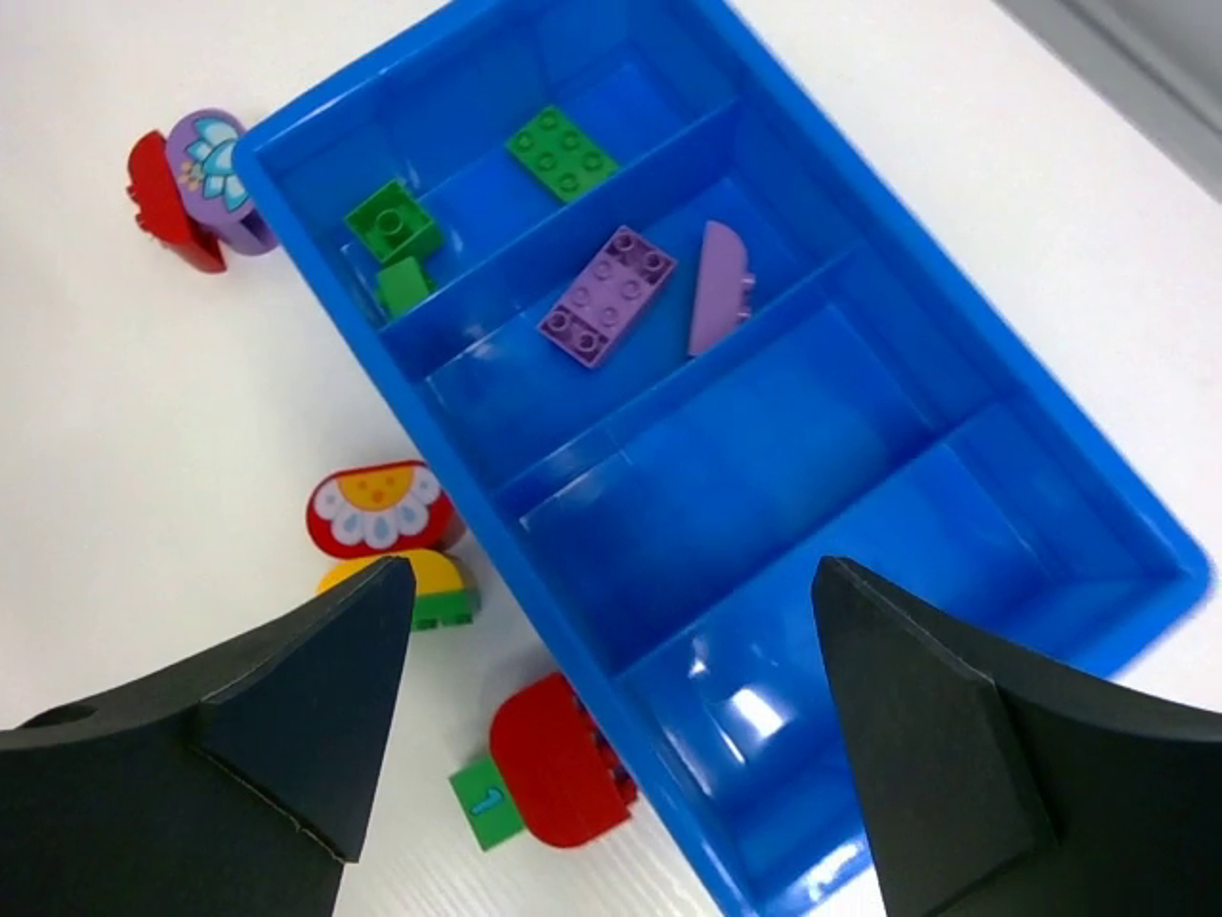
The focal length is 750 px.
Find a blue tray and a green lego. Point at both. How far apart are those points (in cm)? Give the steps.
Blue tray: pixel (659, 497), depth ≈ 34.1 cm
Green lego: pixel (558, 153), depth ≈ 36.2 cm
Gap in the image plane ≈ 17.2 cm
Depth gap = 36.2 − 34.1 = 2.1 cm
Total distance = √(gap in the image plane² + depth gap²) = √(17.2² + 2.1²) = 17.3 cm
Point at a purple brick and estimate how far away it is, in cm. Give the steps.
Position in the image: (621, 281)
Edge pixels: (564, 351), (651, 245)
Size in the image = √((651 − 564)² + (351 − 245)²) = 137 px
Real size ≈ 6.4 cm
Distance from the camera = focal length × real size / size in the image = 750 × 6.4 / 137 = 35.0 cm
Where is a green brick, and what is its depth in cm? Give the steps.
Position in the image: (485, 801)
Edge pixels: (468, 766), (505, 839)
Size in the image = √((505 − 468)² + (839 − 766)²) = 82 px
Real size ≈ 3.1 cm
Distance from the camera = focal length × real size / size in the image = 750 × 3.1 / 82 = 28.4 cm
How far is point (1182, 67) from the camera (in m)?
0.392
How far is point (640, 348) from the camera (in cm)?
35.3
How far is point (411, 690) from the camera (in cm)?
33.0
